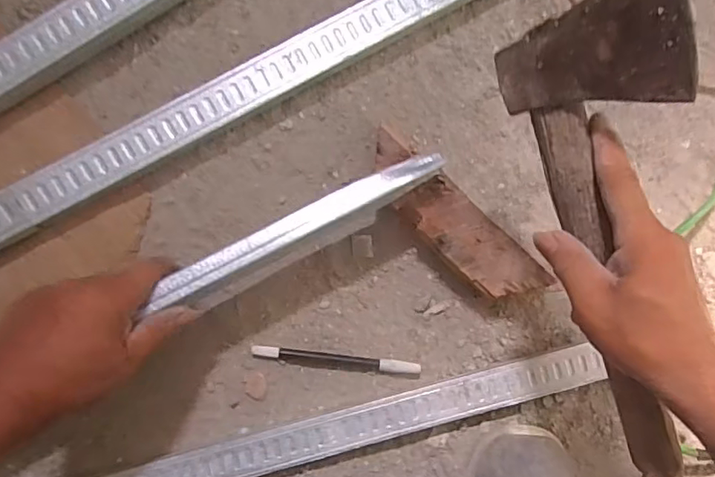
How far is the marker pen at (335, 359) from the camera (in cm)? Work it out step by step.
Edges: (250, 351), (421, 371)
Physical span across the view ≈ 15.1 cm
Span in pixels = √((421 − 250)² + (371 − 351)²) = 172 px
Focal length ≈ 550 px
Distance = focal length × physical span ÷ span in pixels = 550 × 15.1 ÷ 172 = 48.3 cm
